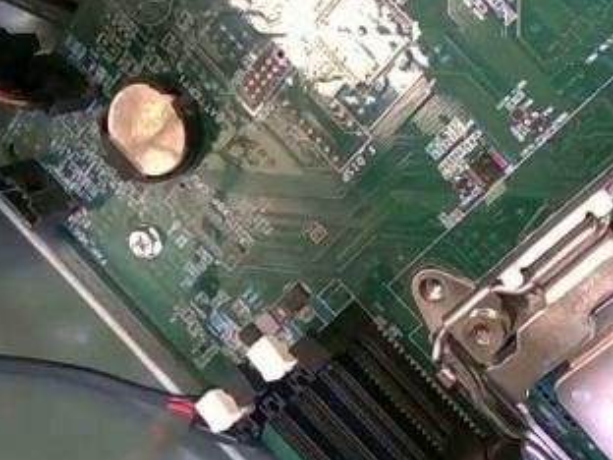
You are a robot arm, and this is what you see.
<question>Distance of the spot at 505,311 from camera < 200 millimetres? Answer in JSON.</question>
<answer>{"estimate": true}</answer>
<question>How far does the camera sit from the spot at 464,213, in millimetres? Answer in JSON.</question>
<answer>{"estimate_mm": 150}</answer>
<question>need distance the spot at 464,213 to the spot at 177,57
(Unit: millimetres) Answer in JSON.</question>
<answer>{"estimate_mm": 70}</answer>
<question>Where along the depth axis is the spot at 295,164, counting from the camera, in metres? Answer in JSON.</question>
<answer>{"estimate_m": 0.165}</answer>
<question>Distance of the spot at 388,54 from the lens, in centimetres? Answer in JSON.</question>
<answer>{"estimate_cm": 14.9}</answer>
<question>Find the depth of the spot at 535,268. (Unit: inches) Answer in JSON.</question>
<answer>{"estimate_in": 5.5}</answer>
